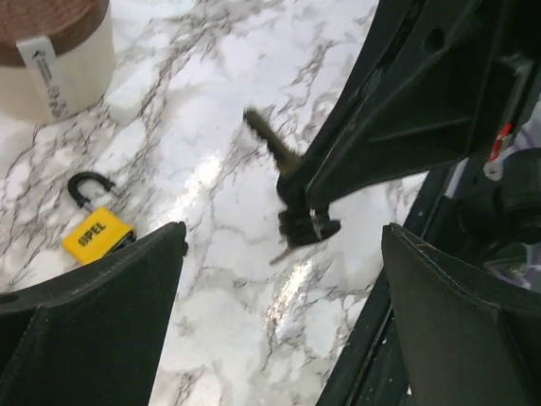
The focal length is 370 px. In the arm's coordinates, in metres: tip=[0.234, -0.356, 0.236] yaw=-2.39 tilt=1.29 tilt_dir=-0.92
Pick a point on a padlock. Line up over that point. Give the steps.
Padlock: pixel (101, 234)
Going straight down, the gripper lands at: (208, 293)
Offset right in the image ≈ -0.093 m
Offset up in the image ≈ 0.038 m
Image right, in the arm's axes = (cos(yaw), sin(yaw)) = (cos(-2.39), sin(-2.39)) = (-0.731, -0.683)
Image up, in the arm's axes = (-sin(yaw), cos(yaw)) = (0.683, -0.731)
Move = offset right · image right + offset up · image up = -0.093 · (-0.731, -0.683) + 0.038 · (0.683, -0.731) = (0.094, 0.036) m
Target = tip + move = (0.234, -0.356) + (0.094, 0.036) = (0.328, -0.320) m
Length of the move = √(0.094² + 0.036²) = 0.101 m
Already lined up (within 0.02 m)? 0.101 ≥ 0.02, so no
